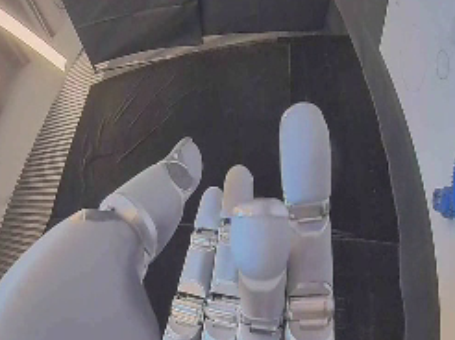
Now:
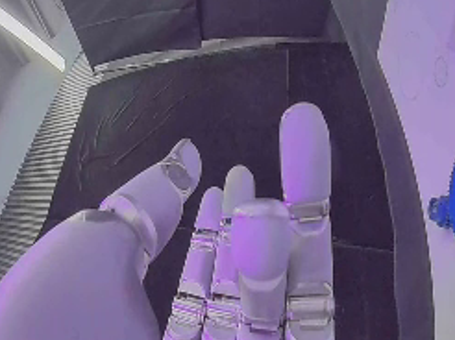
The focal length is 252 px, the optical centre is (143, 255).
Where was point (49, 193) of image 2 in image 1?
[52, 192]
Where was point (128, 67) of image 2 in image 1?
[128, 65]
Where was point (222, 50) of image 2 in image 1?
[223, 46]
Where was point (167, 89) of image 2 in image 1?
[169, 86]
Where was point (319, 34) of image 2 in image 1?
[320, 27]
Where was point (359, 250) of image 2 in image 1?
[364, 243]
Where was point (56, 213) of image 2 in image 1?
[59, 212]
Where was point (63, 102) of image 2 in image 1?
[65, 101]
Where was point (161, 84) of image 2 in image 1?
[163, 81]
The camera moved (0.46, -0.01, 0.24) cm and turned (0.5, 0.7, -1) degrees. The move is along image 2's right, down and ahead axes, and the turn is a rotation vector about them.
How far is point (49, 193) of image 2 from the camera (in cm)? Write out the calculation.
In image 1: (52, 192)
Lens distortion: too large to triangulate
Estimated depth ≈ 121.0 cm
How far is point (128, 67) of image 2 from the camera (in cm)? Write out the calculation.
In image 1: (128, 65)
Lens distortion: too large to triangulate
Estimated depth ≈ 128.9 cm
